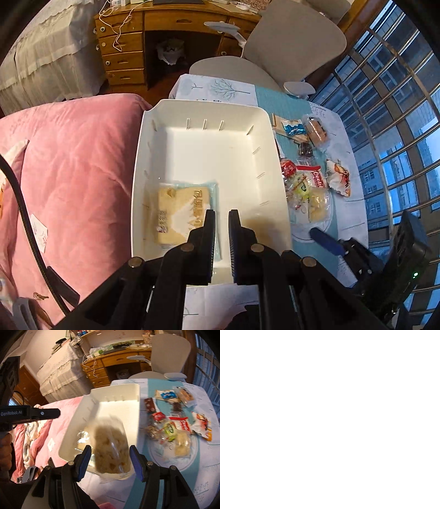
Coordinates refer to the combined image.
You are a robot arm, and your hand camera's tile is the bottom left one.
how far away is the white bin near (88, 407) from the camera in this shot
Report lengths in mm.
381 millimetres.
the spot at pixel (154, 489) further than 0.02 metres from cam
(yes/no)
Yes.
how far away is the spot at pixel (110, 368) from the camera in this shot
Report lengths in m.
1.125 metres.
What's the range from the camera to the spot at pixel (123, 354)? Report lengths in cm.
76.0 centimetres.
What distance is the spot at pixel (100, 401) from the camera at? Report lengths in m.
0.424 metres.
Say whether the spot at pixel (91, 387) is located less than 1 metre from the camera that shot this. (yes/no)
No.
